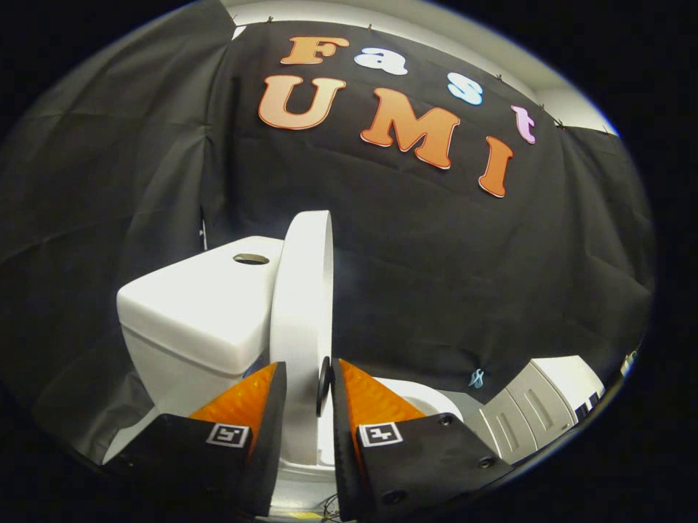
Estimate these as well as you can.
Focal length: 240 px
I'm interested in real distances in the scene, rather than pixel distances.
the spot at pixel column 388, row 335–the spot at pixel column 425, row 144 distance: 106.0 centimetres.
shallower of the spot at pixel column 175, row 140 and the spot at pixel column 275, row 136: The spot at pixel column 175, row 140.
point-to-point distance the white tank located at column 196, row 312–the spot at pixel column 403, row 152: 100.8 centimetres.
